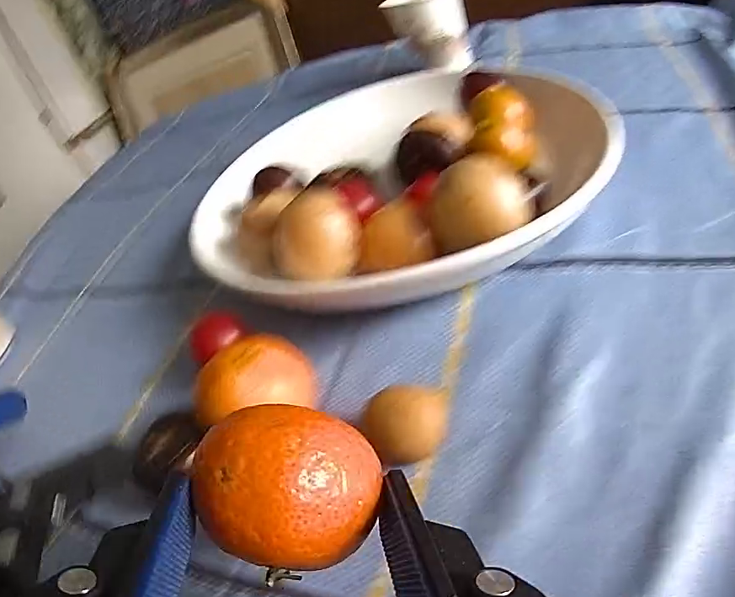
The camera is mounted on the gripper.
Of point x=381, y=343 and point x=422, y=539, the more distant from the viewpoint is point x=381, y=343.
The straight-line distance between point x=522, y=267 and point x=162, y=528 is 20.1 centimetres.
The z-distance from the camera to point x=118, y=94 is 146.6 centimetres.
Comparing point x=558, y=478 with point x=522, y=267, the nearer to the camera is point x=558, y=478.
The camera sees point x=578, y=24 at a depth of 47.8 centimetres.
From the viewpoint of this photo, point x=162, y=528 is 8.3 centimetres away.
